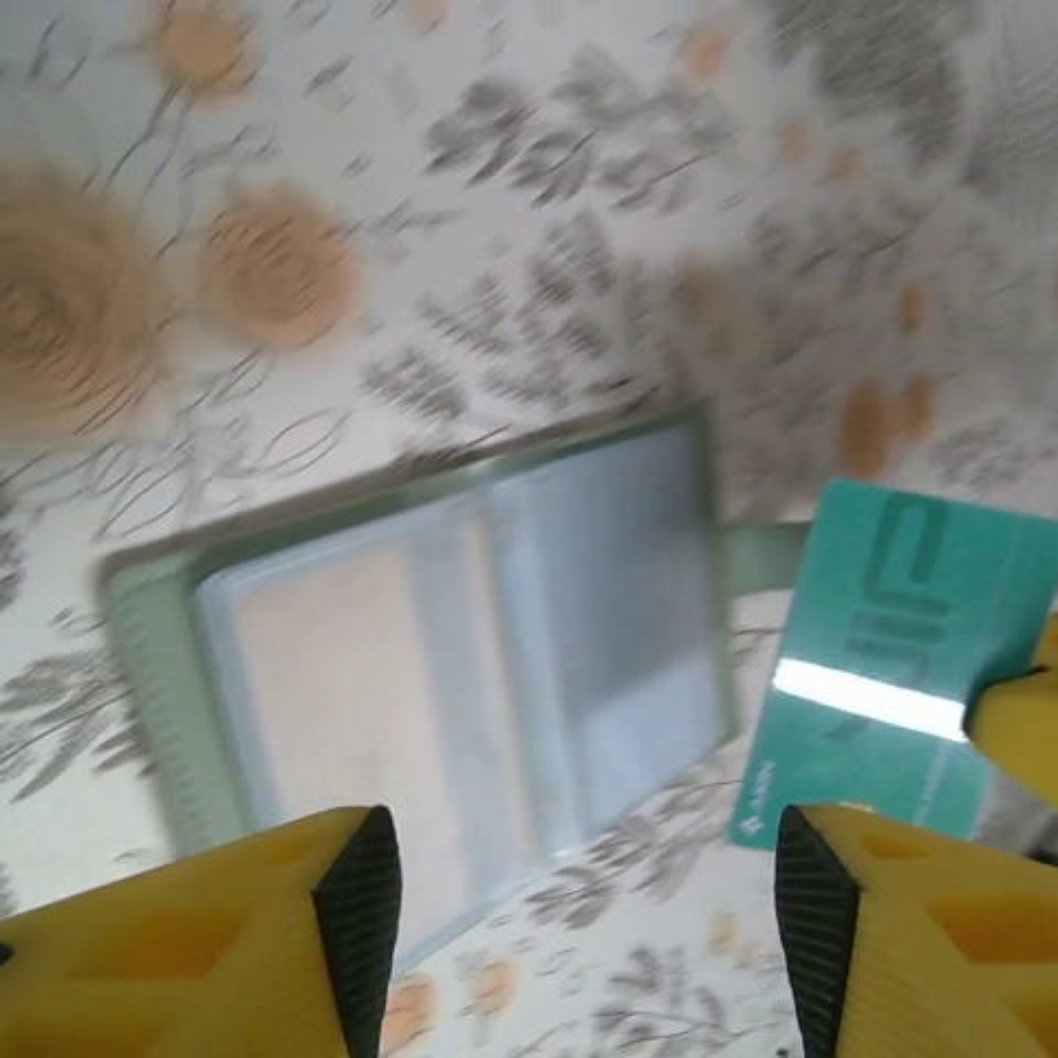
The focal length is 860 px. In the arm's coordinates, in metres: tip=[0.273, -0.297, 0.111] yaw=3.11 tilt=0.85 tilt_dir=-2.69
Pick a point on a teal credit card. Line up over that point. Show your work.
Teal credit card: pixel (918, 653)
Going straight down, the gripper lands at: (241, 693)
Gap right in the picture ≈ 0.109 m
Gap up in the picture ≈ -0.001 m
Picture right, in the arm's axes = (cos(yaw), sin(yaw)) = (cos(3.11), sin(3.11)) = (-1.000, 0.032)
Picture up, in the arm's axes = (-sin(yaw), cos(yaw)) = (-0.032, -1.000)
Move = gap right × picture right + gap up × picture up = 0.109 × (-1.000, 0.032) + (-0.001) × (-0.032, -1.000) = (-0.109, 0.004) m
New position = tip + move = (0.273, -0.297) + (-0.109, 0.004) = (0.164, -0.293) m
Length of the move = √((-0.109)² + 0.004²) = 0.109 m
Lined up before moving (within 0.02 m)? 0.109 ≥ 0.02, so no
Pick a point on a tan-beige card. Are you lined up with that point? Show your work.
Tan-beige card: pixel (311, 662)
Going straight down, the gripper lands at: (241, 693)
Gap right in the picture ≈ 0.013 m
Gap up in the picture ≈ 0.003 m
Picture right, in the arm's axes = (cos(yaw), sin(yaw)) = (cos(3.11), sin(3.11)) = (-1.000, 0.032)
Picture up, in the arm's axes = (-sin(yaw), cos(yaw)) = (-0.032, -1.000)
Move = gap right × picture right + gap up × picture up = 0.013 × (-1.000, 0.032) + 0.003 × (-0.032, -1.000) = (-0.013, -0.003) m
New position = tip + move = (0.273, -0.297) + (-0.013, -0.003) = (0.260, -0.300) m
Length of the move = √((-0.013)² + (-0.003)²) = 0.013 m
Lined up (within 0.02 m)? 0.013 < 0.02, so yes
